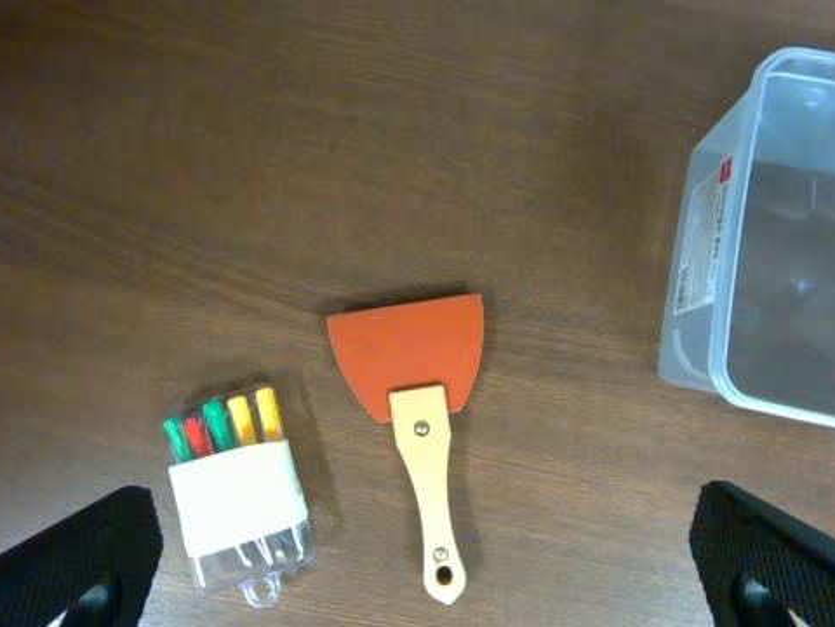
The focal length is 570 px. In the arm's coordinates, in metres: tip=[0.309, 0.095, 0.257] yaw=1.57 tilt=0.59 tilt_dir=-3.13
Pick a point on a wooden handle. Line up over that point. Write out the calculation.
Wooden handle: at (418, 406)
Going straight down, the gripper lands at: (431, 426)
Offset right in the image ≈ -0.008 m
Offset up in the image ≈ 0.012 m
Image right, in the arm's axes = (cos(yaw), sin(yaw)) = (cos(1.57), sin(1.57)) = (0.001, 1.000)
Image up, in the arm's axes = (-sin(yaw), cos(yaw)) = (-1.000, 0.001)
Move = offset right * image right + offset up * image up = -0.008 * (0.001, 1.000) + 0.012 * (-1.000, 0.001) = (-0.012, -0.008) m
Target = tip + move = (0.309, 0.095) + (-0.012, -0.008) = (0.297, 0.087) m
Length of the move = sqrt((-0.012)^2 + (-0.008)^2) = 0.014 m
Lined up before the move (within 0.02 m)? 0.014 < 0.02, so yes
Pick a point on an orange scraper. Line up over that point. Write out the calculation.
Orange scraper: at (406, 347)
Going straight down, the gripper lands at: (431, 426)
Offset right in the image ≈ -0.016 m
Offset up in the image ≈ 0.048 m
Image right, in the arm's axes = (cos(yaw), sin(yaw)) = (cos(1.57), sin(1.57)) = (0.001, 1.000)
Image up, in the arm's axes = (-sin(yaw), cos(yaw)) = (-1.000, 0.001)
Move = offset right * image right + offset up * image up = -0.016 * (0.001, 1.000) + 0.048 * (-1.000, 0.001) = (-0.048, -0.016) m
Target = tip + move = (0.309, 0.095) + (-0.048, -0.016) = (0.261, 0.079) m
Length of the move = sqrt((-0.048)^2 + (-0.016)^2) = 0.051 m
Lined up before the move (within 0.02 m)? 0.051 >= 0.02, so no
